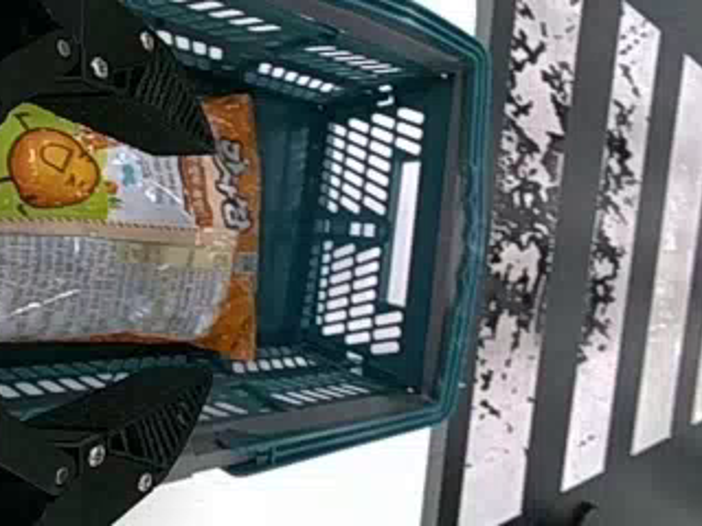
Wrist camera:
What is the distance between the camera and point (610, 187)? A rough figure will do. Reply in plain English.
From where the picture was taken, point (610, 187) is about 213 cm away.
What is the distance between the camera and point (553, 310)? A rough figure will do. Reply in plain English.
From where the picture was taken, point (553, 310) is about 197 cm away.
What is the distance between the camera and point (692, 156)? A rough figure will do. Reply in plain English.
From where the picture was taken, point (692, 156) is about 264 cm away.
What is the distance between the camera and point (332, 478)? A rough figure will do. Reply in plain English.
From where the picture was taken, point (332, 478) is about 42 cm away.
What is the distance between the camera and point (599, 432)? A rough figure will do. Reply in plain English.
From where the picture was taken, point (599, 432) is about 234 cm away.
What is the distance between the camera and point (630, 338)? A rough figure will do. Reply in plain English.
From where the picture was taken, point (630, 338) is about 242 cm away.
